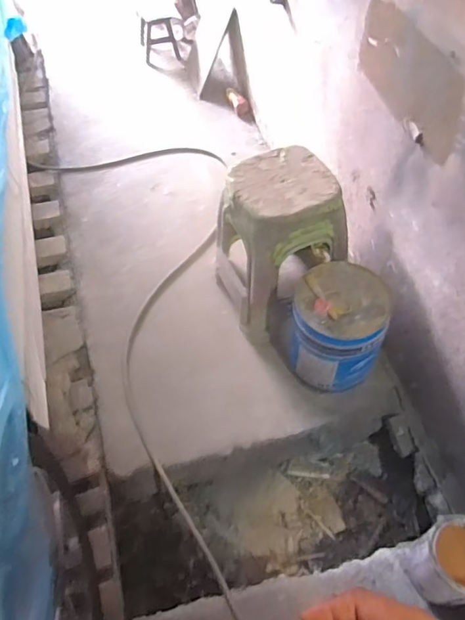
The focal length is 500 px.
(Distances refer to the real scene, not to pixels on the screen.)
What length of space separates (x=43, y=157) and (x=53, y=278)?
0.758m

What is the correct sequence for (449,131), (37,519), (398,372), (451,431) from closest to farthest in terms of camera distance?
(37,519) < (449,131) < (451,431) < (398,372)

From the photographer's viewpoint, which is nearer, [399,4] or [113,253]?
[399,4]

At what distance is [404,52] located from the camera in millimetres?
1115

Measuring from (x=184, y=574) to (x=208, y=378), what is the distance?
0.599 m

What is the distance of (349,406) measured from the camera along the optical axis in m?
1.611

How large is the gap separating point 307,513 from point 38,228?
1573 millimetres

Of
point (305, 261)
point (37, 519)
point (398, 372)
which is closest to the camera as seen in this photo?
point (37, 519)

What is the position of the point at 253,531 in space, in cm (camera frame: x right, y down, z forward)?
(7.1, 73.8, 165.2)

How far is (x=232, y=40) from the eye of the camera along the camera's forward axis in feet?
8.351

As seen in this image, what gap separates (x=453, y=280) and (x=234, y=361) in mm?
731

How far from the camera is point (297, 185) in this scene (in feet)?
4.657

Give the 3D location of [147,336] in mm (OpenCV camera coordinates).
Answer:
(-298, 93, 1741)

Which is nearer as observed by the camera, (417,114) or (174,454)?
(417,114)

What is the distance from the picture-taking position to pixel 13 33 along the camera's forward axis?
94.00 inches

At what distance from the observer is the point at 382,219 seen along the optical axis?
4.773 feet

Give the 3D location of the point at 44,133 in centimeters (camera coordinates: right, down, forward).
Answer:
(-94.4, -88.4, 248.9)

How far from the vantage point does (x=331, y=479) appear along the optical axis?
172.3cm

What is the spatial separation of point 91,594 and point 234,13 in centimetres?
241.4

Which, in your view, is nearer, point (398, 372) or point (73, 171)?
point (398, 372)

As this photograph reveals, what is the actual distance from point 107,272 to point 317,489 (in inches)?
43.51

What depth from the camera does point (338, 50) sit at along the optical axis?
1.447m

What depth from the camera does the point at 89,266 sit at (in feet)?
6.429
